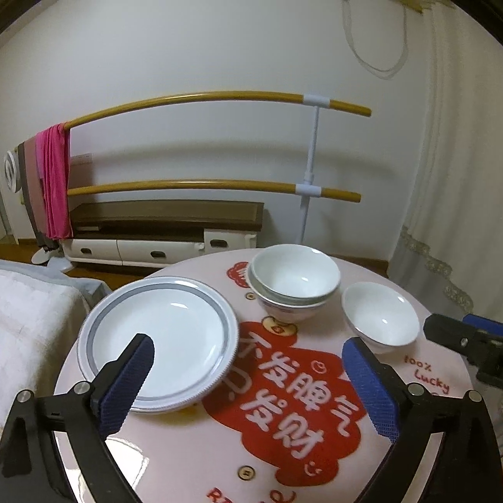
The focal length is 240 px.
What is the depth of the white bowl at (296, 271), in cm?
34.9
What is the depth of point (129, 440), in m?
0.19
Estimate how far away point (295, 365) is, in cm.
29.0
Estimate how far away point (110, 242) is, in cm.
139.4
